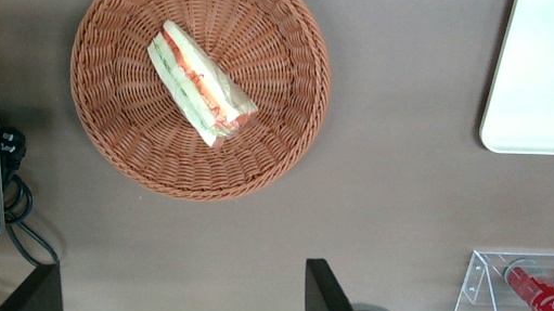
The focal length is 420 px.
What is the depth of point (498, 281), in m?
0.652
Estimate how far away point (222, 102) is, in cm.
42.5
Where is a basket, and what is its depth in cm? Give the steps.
Position in the image: (244, 15)
Opposite edges: (71, 74), (329, 74)
Apparent span = 329 - 71 = 258 px
True span: about 28.8 cm
Depth = focal length * true span / apparent span = 420 * 28.8 / 258 = 46.9 cm
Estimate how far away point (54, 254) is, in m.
0.618
